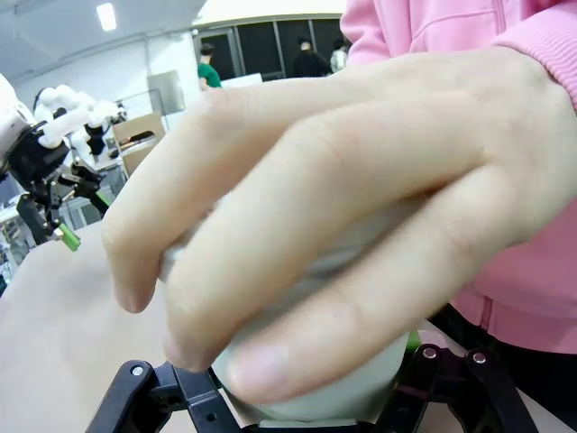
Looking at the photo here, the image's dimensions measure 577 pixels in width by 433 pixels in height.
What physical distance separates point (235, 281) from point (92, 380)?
1.064 ft

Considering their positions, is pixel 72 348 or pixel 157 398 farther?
pixel 72 348

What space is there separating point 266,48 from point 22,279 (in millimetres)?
6465

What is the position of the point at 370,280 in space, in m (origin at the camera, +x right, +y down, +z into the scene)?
(0.016, 0.011, 0.062)

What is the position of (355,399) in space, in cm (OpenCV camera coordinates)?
(2.0, 5.2, 8.7)

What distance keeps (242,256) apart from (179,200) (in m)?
0.024

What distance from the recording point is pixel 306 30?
6.102 meters

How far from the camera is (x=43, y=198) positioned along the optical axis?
34.9cm

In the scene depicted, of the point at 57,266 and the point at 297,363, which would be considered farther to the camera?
the point at 57,266

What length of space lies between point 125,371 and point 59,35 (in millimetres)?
5011

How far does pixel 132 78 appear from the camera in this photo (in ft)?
16.694

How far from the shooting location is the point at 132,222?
74mm

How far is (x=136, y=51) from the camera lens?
496.9 cm

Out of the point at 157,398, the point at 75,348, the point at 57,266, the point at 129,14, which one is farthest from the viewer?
the point at 129,14

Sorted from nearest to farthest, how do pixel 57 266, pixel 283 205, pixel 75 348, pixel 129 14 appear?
pixel 283 205 < pixel 75 348 < pixel 57 266 < pixel 129 14

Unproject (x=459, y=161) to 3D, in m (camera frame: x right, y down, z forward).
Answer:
(0.038, -0.014, 0.065)

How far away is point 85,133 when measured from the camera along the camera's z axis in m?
2.266

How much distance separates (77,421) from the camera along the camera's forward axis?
222mm

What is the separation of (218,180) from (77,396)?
32.4cm

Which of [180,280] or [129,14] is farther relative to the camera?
[129,14]

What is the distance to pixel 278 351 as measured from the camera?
0.062 m

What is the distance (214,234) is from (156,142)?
0.488 metres

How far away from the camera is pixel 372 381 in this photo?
0.086m
